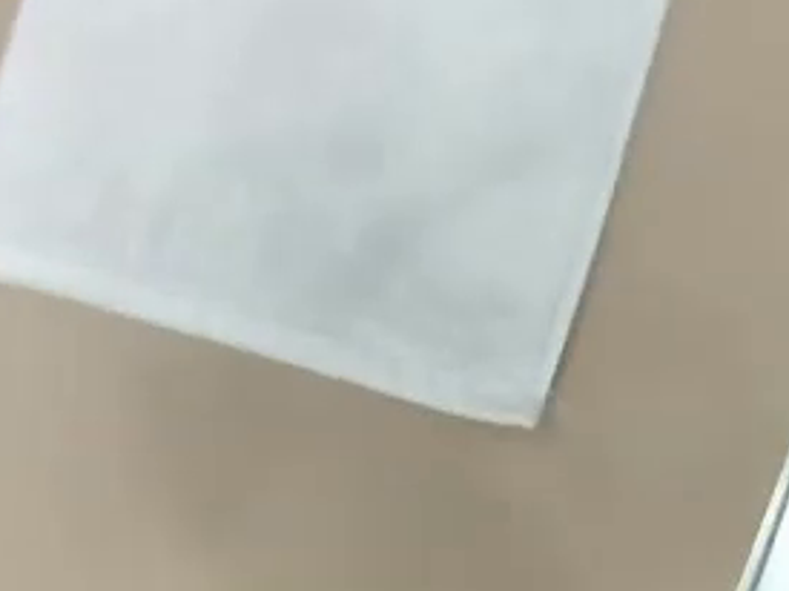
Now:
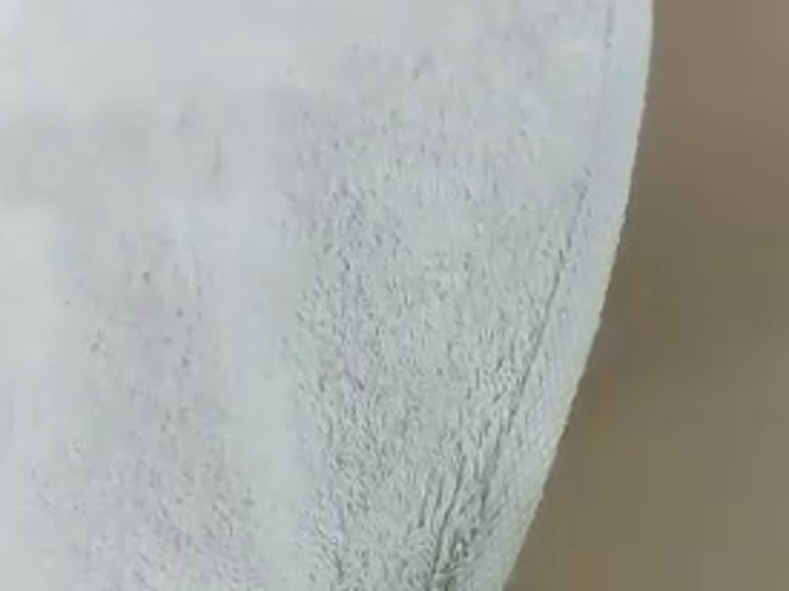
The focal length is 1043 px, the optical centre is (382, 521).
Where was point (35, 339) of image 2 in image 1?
[328, 116]
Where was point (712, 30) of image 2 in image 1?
[730, 46]
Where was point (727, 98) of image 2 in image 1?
[729, 83]
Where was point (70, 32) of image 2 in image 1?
out of view
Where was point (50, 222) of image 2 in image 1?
[354, 58]
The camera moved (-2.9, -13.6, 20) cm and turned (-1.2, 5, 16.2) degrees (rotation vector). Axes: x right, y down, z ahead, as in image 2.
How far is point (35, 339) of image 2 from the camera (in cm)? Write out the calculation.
Match in image 1: (328, 116)
Lens distortion: too large to triangulate
Depth ~ 26.6 cm
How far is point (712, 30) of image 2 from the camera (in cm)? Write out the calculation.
Match in image 1: (730, 46)
Lens distortion: too large to triangulate
Depth ~ 23.6 cm
